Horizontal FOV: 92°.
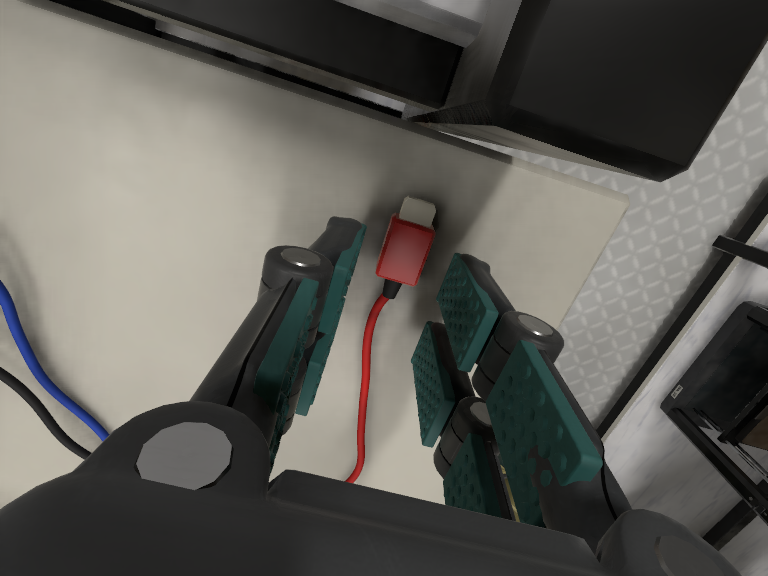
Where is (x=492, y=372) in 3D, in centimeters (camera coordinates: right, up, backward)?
(2.7, -2.1, -9.3)

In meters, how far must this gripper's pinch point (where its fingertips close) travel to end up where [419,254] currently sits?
0.029

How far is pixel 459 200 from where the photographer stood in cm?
14.4

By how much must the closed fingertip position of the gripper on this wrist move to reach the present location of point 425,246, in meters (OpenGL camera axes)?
(0.013, 0.026, -0.010)

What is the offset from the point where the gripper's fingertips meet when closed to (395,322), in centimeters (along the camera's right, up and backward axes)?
(0.3, -0.4, -3.8)

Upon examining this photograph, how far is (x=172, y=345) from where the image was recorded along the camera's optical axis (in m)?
0.174

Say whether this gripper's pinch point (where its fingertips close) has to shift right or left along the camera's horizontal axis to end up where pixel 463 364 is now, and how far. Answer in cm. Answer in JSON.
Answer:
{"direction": "right", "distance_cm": 2.0}

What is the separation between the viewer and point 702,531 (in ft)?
4.409

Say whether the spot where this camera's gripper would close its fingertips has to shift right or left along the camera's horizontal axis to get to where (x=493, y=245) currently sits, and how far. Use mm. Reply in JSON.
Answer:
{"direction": "right", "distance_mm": 42}

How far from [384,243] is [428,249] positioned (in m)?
0.017

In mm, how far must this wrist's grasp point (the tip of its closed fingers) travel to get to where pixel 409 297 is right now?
34

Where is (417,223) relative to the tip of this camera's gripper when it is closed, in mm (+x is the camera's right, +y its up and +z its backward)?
(10, 35, -10)

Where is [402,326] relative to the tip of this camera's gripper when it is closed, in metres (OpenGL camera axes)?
(0.006, -0.006, -0.038)

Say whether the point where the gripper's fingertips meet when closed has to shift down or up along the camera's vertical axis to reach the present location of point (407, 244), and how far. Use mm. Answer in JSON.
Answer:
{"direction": "up", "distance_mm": 27}

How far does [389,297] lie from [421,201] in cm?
4.0

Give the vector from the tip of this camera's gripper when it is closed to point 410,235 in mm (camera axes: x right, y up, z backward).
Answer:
(8, 30, -9)

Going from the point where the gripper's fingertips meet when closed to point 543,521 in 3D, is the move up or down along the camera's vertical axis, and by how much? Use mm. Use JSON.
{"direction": "down", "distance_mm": 27}

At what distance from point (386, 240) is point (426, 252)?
0.016 metres

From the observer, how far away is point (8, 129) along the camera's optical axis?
13.7cm

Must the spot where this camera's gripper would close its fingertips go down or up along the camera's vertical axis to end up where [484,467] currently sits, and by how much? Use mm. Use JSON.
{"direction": "down", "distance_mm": 32}
